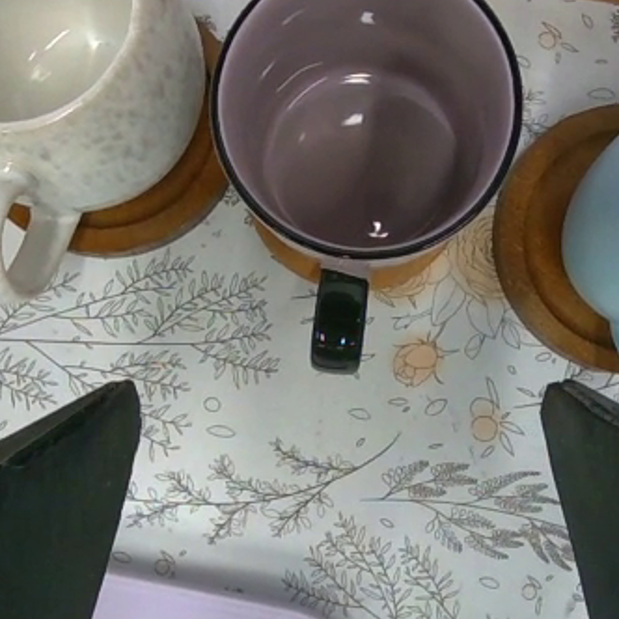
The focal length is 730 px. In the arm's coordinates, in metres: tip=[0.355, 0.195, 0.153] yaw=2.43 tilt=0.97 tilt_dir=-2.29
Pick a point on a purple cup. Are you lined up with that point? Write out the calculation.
Purple cup: pixel (366, 105)
Where the gripper would land if lowered vertically: (341, 388)
Gap right in the image ≈ 0.010 m
Gap up in the image ≈ 0.111 m
Image right, in the arm's axes = (cos(yaw), sin(yaw)) = (cos(2.43), sin(2.43)) = (-0.757, 0.653)
Image up, in the arm's axes = (-sin(yaw), cos(yaw)) = (-0.653, -0.757)
Move = gap right · image right + gap up · image up = 0.010 · (-0.757, 0.653) + 0.111 · (-0.653, -0.757) = (-0.080, -0.077) m
Target = tip + move = (0.355, 0.195) + (-0.080, -0.077) = (0.275, 0.118) m
Distance to move = √((-0.080)² + (-0.077)²) = 0.111 m
Lined up (within 0.02 m)? 0.111 ≥ 0.02, so no
